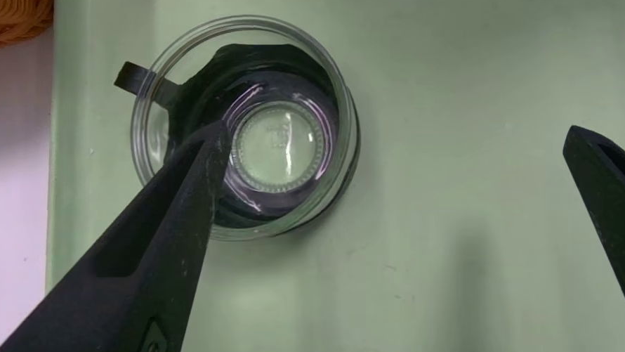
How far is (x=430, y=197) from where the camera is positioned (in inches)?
7.25

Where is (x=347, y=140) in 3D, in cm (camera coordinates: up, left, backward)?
(1.2, -1.2, -14.8)

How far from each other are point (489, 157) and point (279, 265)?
3.87 inches

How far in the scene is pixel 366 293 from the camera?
186 mm

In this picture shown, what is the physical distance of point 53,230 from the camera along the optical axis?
21.0 cm

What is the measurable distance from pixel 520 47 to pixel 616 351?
5.00 inches

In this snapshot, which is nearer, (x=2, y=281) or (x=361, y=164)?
(x=361, y=164)

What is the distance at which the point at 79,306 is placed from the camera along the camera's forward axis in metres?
0.073

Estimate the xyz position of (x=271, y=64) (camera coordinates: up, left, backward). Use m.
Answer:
(0.044, 0.016, -0.178)

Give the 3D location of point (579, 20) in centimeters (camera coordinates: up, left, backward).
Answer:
(6.6, -11.4, -17.8)

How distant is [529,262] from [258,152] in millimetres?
121

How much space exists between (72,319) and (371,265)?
0.429ft

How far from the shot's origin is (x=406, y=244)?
0.605 feet

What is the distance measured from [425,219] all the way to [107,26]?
0.175m

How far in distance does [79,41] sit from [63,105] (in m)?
0.032

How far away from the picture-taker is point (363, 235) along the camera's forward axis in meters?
0.189

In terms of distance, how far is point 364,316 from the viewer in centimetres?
18.5

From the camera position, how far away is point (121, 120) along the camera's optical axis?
0.218m

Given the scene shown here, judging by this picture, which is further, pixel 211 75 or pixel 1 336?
pixel 1 336

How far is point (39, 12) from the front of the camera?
0.217 meters
